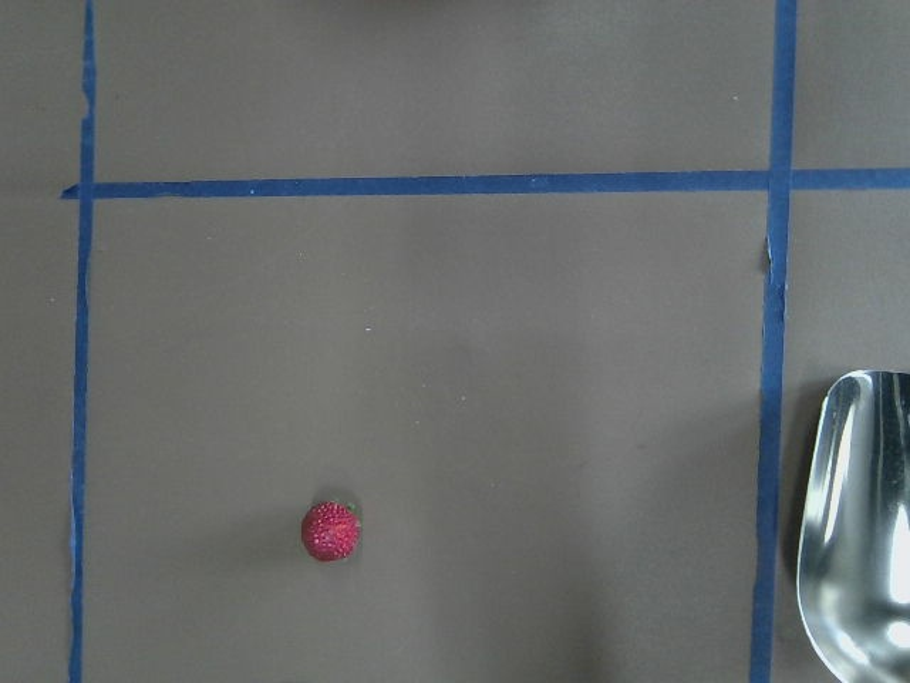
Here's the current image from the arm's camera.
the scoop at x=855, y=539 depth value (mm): 306
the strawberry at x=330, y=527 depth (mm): 357
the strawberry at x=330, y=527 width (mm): 31
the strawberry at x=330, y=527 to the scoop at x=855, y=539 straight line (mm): 260
